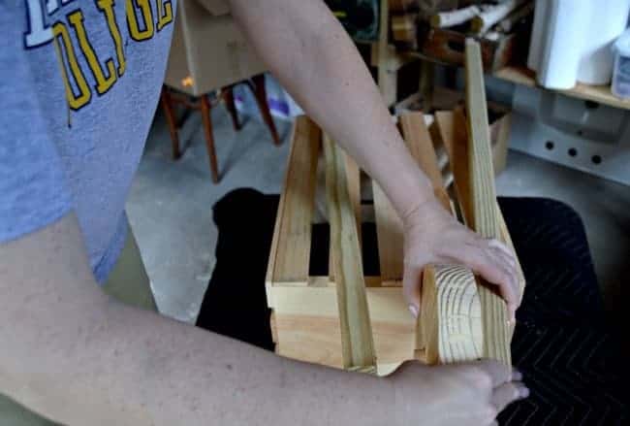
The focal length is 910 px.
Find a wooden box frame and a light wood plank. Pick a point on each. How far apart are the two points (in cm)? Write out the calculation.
Wooden box frame: pixel (379, 301), depth ≈ 105.1 cm
Light wood plank: pixel (486, 202), depth ≈ 106.5 cm
Difference across the image ≈ 17.0 cm
Depth difference = 106.5 - 105.1 = 1.4 cm
Total distance = √(difference across the image² + depth difference²) = √(17.0² + 1.4²) = 17.1 cm
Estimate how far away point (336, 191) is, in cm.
115.3
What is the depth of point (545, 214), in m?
1.473
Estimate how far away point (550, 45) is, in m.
1.567
